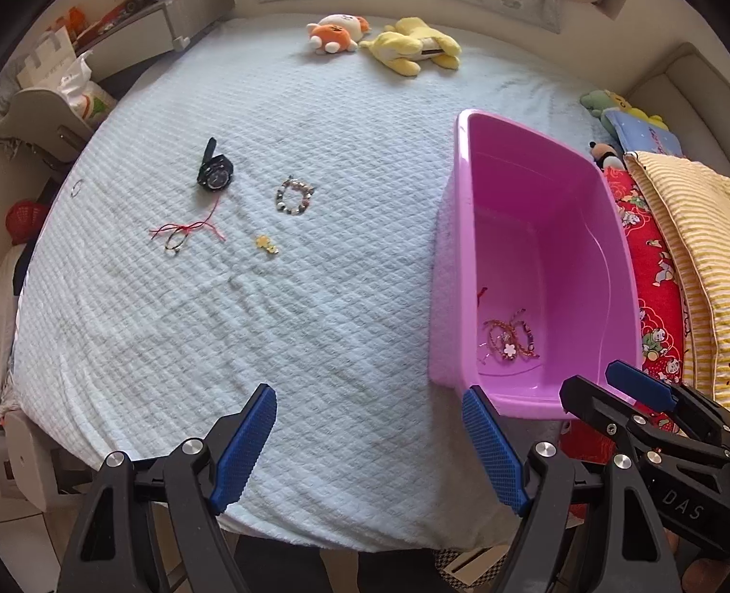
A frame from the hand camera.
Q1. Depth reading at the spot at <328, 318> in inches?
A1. 15.5 in.

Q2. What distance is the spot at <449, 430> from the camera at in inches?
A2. 14.2 in.

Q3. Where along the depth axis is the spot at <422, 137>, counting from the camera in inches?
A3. 20.2 in.

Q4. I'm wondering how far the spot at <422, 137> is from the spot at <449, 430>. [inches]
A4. 20.4 in.

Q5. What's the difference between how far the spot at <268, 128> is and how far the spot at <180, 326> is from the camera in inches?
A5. 4.8 in.

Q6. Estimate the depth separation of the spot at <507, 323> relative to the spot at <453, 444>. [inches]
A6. 2.4 in.

